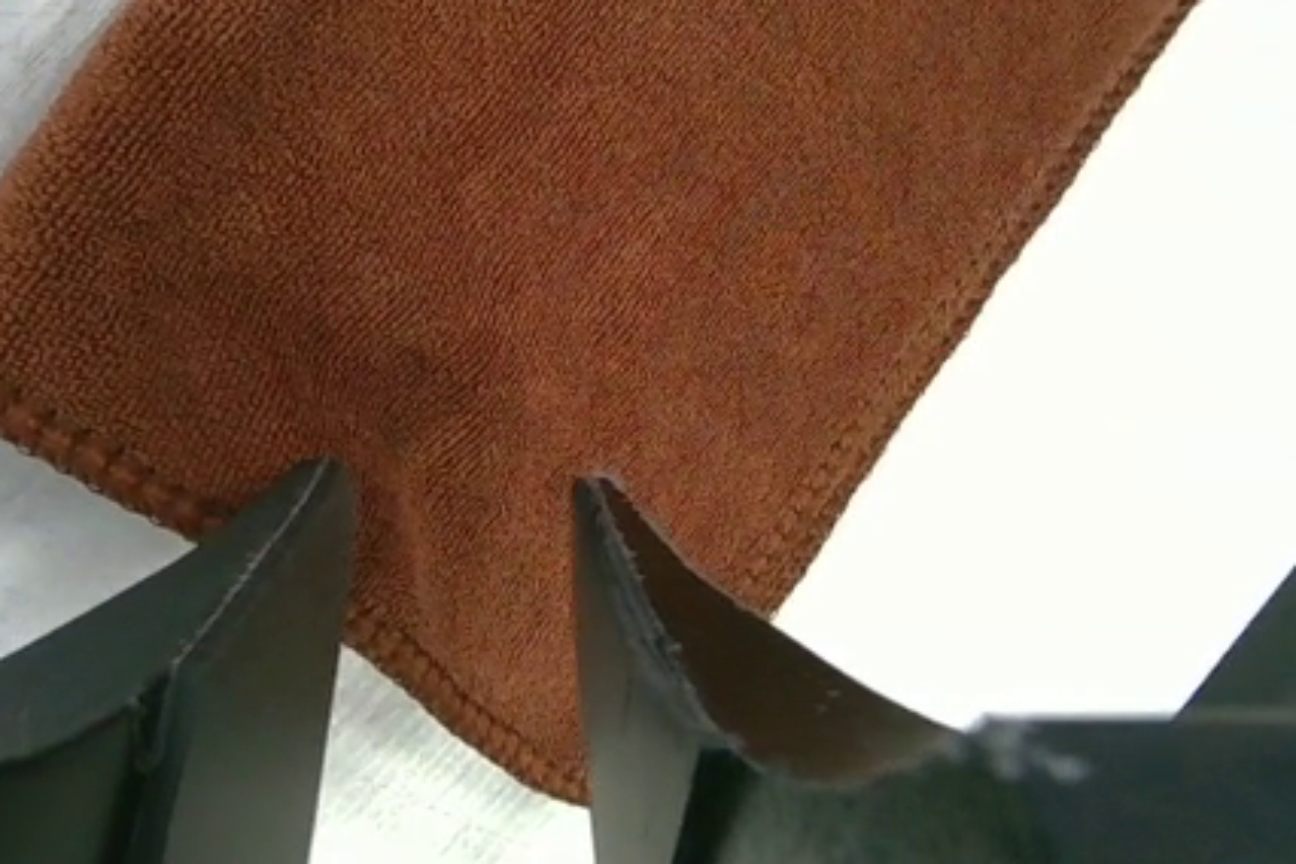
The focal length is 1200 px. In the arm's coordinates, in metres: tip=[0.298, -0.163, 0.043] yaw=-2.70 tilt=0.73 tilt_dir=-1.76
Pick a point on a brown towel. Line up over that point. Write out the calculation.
Brown towel: at (613, 86)
Where the gripper would land: (380, 432)
Error right in the picture ≈ 0.037 m
Error up in the picture ≈ 0.046 m
Picture right, in the arm's axes = (cos(yaw), sin(yaw)) = (cos(-2.70), sin(-2.70)) = (-0.904, -0.427)
Picture up, in the arm's axes = (-sin(yaw), cos(yaw)) = (0.427, -0.904)
Move = error right × picture right + error up × picture up = 0.037 × (-0.904, -0.427) + 0.046 × (0.427, -0.904) = (-0.014, -0.057) m
New position = tip + move = (0.298, -0.163) + (-0.014, -0.057) = (0.284, -0.220) m
Distance to move = √((-0.014)² + (-0.057)²) = 0.059 m
Already lined up (within 0.02 m)? 0.059 ≥ 0.02, so no
